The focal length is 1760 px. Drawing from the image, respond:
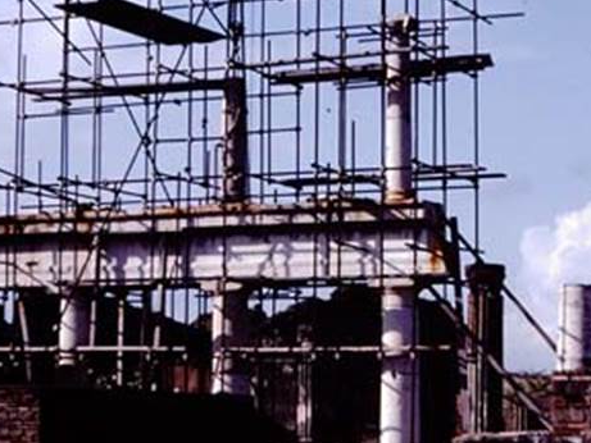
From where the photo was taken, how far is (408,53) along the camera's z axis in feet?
107

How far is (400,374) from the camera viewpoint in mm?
31268

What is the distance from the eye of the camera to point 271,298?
33587mm

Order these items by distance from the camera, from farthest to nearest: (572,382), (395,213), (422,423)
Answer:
1. (422,423)
2. (395,213)
3. (572,382)

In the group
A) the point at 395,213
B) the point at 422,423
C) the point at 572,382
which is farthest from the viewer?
the point at 422,423

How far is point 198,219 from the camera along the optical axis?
32357 millimetres

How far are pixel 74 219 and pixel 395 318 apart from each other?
6.57 meters

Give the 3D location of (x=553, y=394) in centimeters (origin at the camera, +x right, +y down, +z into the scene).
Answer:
(189, 127, 1288)

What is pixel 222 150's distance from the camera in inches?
1350

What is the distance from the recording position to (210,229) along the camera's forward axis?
3222cm

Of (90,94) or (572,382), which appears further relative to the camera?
(90,94)

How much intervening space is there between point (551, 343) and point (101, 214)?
873 centimetres

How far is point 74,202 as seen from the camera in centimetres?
3432

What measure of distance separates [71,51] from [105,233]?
407cm

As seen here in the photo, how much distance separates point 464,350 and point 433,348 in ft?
7.88

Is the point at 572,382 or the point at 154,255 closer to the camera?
the point at 572,382

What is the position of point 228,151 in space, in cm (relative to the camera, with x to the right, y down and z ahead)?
(-129, -135, 3416)

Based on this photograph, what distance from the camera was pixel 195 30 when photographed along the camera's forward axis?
34.3 metres

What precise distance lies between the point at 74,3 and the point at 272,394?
15.3 metres

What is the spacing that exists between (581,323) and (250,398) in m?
10.9

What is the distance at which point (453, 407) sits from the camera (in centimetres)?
4081

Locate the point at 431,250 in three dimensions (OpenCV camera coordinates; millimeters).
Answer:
(2357, 500, 30531)

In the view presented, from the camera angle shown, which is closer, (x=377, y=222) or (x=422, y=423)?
(x=377, y=222)
